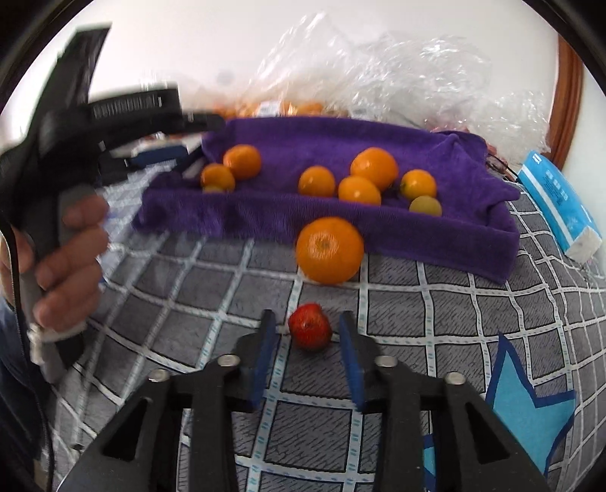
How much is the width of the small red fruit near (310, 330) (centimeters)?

2.1 centimeters.

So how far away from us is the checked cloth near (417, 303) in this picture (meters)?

0.136 meters.

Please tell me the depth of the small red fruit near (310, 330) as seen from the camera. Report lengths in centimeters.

11.1 centimeters.

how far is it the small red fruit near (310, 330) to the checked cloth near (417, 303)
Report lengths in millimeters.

73 millimeters.

